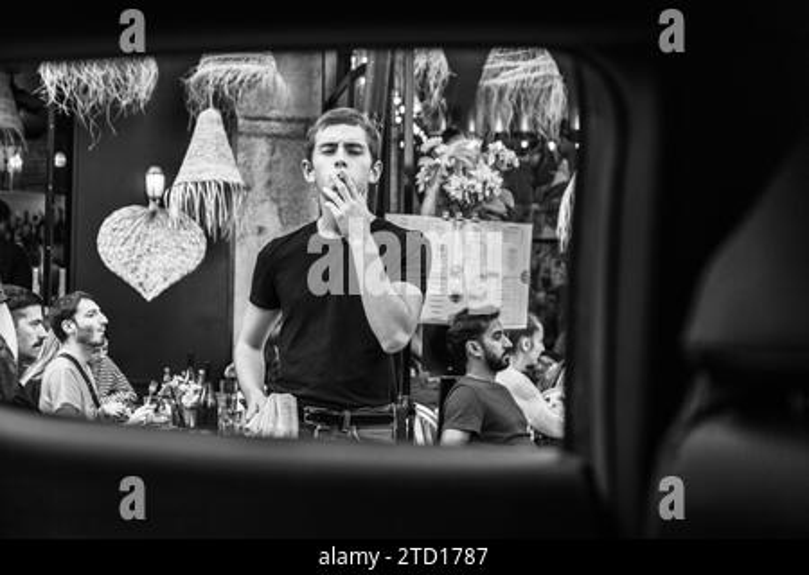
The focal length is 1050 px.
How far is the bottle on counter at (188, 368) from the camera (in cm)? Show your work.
Edge pixels: (191, 352), (187, 380)
Physical size ≈ 10.7 cm
Size in pixels = sqrt((191 - 187)^2 + (380 - 352)^2) = 28 px
Distance from the camera = focal length * physical size / size in pixels = 1050 * 10.7 / 28 = 401.2 cm
